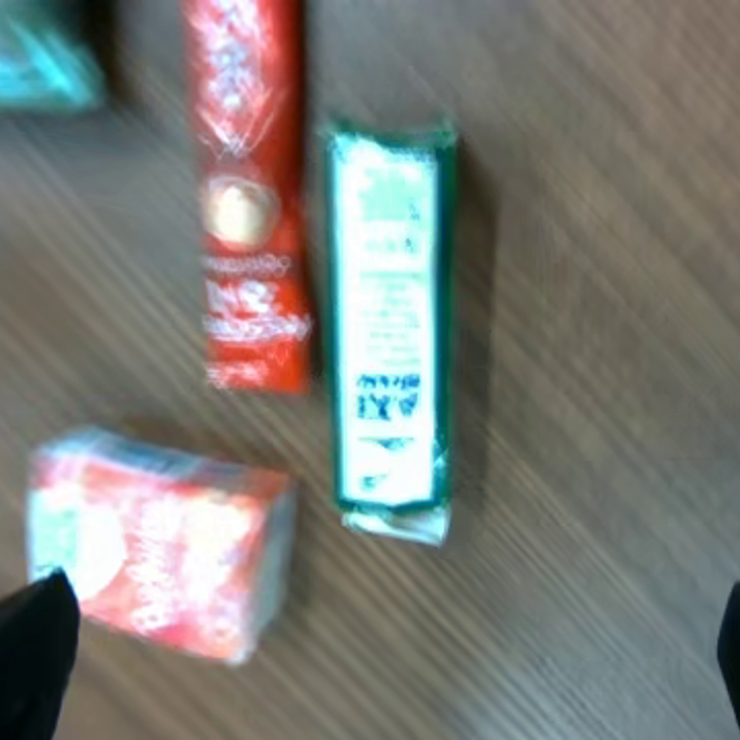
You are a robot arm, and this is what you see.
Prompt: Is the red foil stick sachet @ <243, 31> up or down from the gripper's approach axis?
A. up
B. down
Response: A. up

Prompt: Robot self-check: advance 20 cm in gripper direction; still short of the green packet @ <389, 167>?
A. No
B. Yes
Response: A. No

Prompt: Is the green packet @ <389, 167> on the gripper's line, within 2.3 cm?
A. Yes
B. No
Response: B. No

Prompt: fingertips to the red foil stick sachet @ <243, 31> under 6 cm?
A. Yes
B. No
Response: B. No

